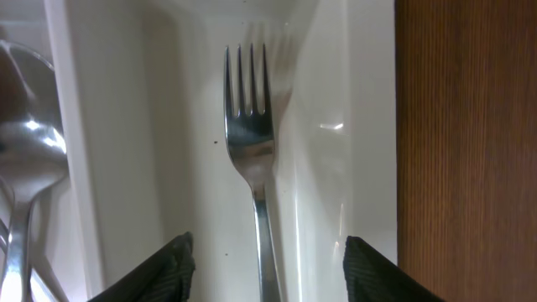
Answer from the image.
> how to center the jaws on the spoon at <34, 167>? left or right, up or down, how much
left: 10.9 centimetres, up: 1.1 centimetres
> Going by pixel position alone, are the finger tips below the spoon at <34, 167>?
yes
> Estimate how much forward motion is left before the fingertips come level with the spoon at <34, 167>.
3.9 centimetres
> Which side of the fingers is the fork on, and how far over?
left: 0.9 centimetres
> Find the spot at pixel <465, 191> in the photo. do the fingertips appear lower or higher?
lower
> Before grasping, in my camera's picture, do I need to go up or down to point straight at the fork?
up
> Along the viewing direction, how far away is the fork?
14.0 centimetres
